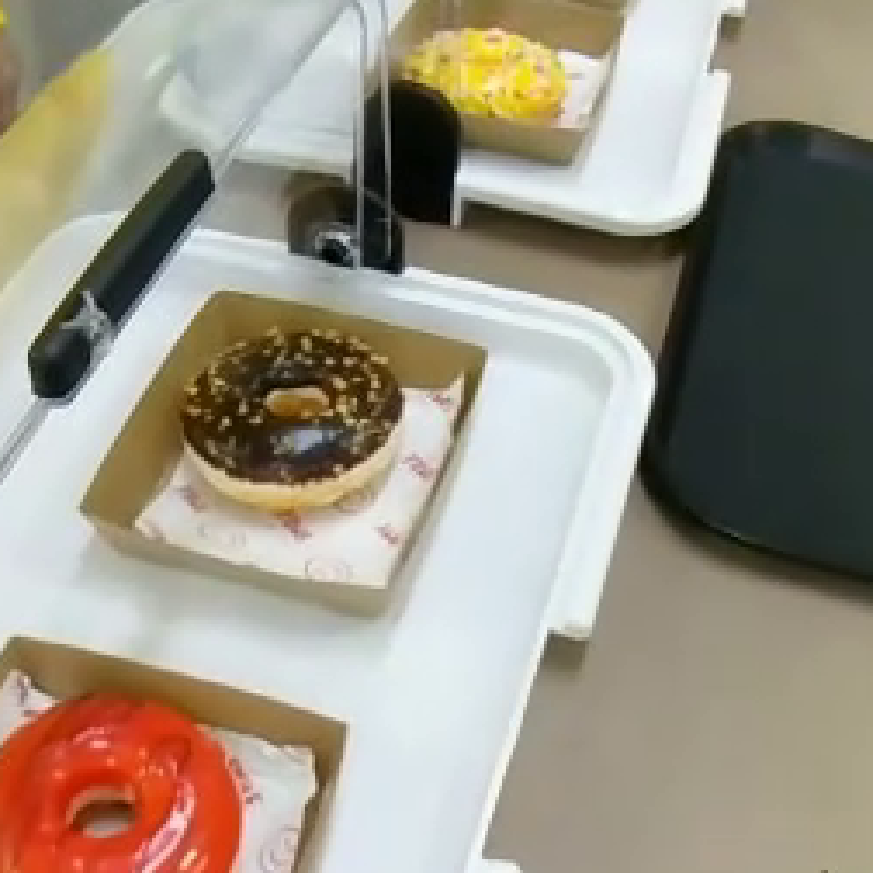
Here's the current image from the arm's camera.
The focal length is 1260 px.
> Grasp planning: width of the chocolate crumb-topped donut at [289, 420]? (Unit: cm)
9.0 cm, roughly.
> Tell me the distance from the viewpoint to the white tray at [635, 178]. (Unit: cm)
Estimated at 67.3 cm.
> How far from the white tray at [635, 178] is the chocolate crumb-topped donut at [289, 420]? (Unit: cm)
Looks like 28.5 cm.
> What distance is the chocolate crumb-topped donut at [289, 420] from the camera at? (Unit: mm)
Roughly 518 mm.
